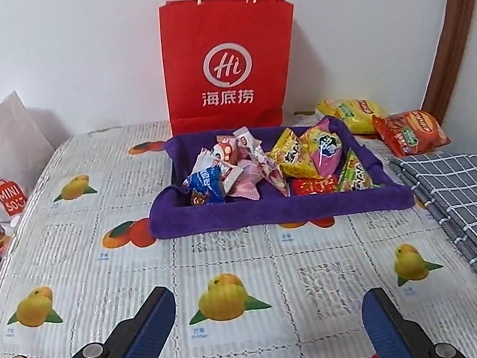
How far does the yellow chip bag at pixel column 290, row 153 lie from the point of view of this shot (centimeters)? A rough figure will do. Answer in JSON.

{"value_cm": 43}

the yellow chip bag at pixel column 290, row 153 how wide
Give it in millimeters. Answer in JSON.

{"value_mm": 52}

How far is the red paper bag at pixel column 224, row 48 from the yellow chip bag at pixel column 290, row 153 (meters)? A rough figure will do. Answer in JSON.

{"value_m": 0.22}

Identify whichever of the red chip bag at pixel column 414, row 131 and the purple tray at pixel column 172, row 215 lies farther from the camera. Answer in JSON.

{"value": "red chip bag"}

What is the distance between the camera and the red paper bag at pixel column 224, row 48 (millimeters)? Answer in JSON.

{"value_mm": 434}

